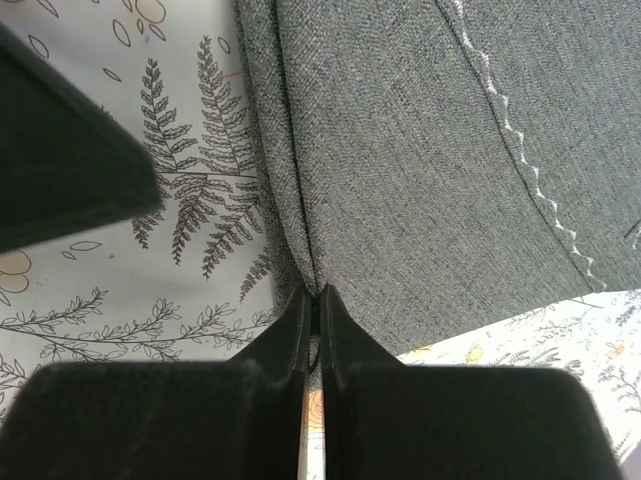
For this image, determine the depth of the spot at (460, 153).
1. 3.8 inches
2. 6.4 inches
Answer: 2
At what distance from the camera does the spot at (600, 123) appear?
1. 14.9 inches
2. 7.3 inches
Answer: 2
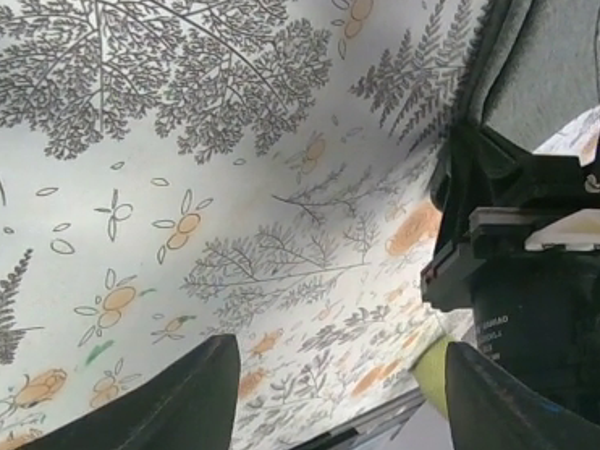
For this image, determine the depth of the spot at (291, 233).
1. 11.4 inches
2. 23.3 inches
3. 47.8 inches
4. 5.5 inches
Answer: 1
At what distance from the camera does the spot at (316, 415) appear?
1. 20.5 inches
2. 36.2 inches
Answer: 1
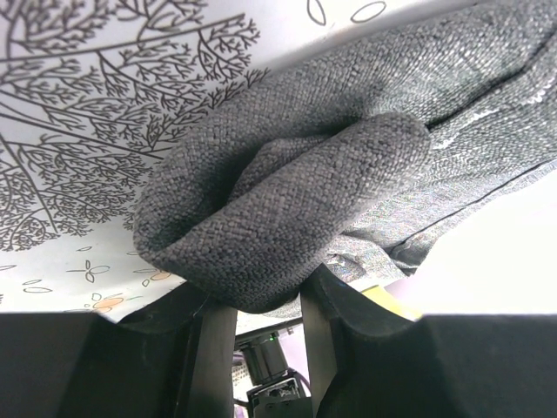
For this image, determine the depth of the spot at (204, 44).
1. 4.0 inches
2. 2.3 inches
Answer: 2
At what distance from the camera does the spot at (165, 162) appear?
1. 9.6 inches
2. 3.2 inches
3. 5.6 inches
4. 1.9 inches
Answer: 2
